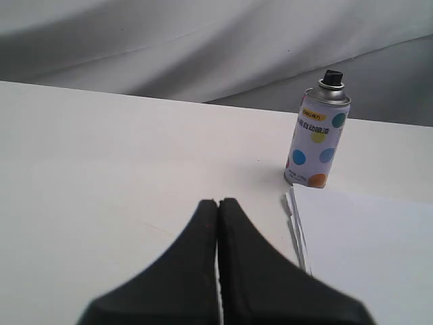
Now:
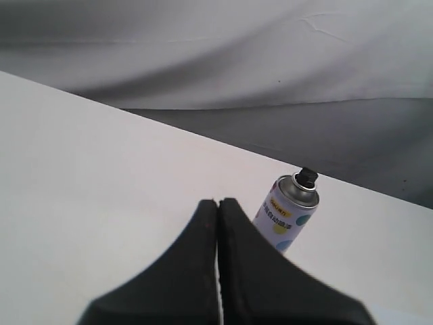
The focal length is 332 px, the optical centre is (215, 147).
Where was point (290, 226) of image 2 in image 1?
[327, 130]
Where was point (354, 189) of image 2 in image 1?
[389, 126]
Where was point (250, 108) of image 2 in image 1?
[267, 85]
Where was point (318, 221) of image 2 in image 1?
[359, 152]
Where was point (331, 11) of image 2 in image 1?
out of view
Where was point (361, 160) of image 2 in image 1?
[391, 114]
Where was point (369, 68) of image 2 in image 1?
[373, 17]
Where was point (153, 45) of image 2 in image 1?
[163, 44]
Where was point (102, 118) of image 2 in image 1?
[131, 105]
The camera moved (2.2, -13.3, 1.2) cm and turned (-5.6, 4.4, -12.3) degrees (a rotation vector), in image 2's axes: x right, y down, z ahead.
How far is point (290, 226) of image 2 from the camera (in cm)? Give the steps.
Same point in image 1: (327, 130)
Lens distortion: small
Without the rotation = (327, 130) rotated by (5.6, -4.4, 12.3) degrees = (304, 119)
Parallax in y = 119 - 226 = -107 px
Pixels from centre = 119 - 147 = -28 px
Depth = (focal length * move down - pixels from centre * move ahead) / parallax = (332 * (-13.3) - (-28) * 1.2) / (-107) = (-4415.6 - (-33.6)) / (-107) = -4382 / (-107) = 41.0 cm
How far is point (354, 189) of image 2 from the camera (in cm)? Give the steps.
Same point in image 1: (389, 126)
Lens distortion: small
Without the rotation = (389, 126) rotated by (5.6, -4.4, 12.3) degrees = (363, 129)
Parallax in y = 129 - 189 = -60 px
Pixels from centre = 129 - 147 = -18 px
Depth = (focal length * move down - pixels from centre * move ahead) / parallax = (332 * (-13.3) - (-18) * 1.2) / (-60) = (-4415.6 - (-21.6)) / (-60) = -4394 / (-60) = 73.2 cm
